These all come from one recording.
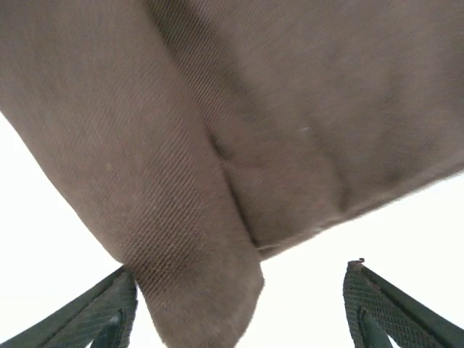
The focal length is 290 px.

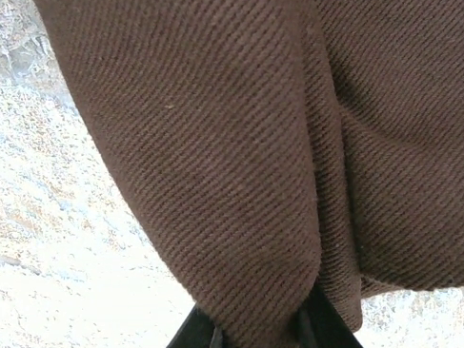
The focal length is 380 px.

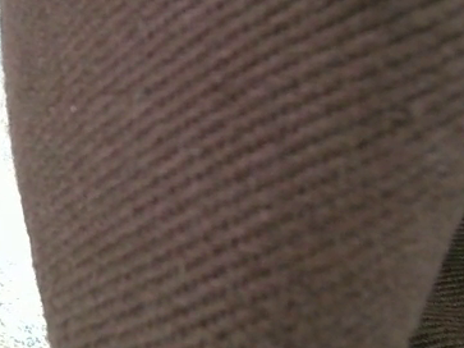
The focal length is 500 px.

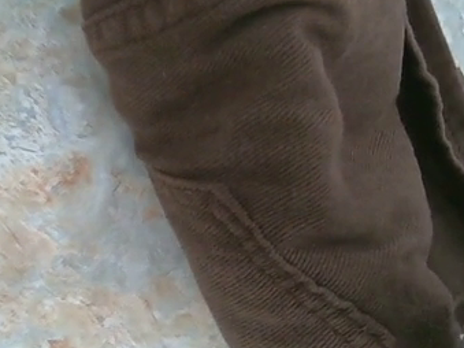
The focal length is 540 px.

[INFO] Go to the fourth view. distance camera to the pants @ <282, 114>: 15 cm
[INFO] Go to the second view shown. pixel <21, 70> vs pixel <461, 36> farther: pixel <21, 70>
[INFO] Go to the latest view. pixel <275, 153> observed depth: 15 cm
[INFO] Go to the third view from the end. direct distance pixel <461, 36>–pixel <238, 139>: 7 cm
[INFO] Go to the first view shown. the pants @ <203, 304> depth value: 10 cm
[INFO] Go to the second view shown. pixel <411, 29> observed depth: 9 cm
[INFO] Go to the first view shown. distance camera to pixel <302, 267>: 15 cm
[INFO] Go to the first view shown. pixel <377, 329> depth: 8 cm
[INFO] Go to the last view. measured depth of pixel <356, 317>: 16 cm
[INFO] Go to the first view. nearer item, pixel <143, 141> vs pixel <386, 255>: pixel <143, 141>
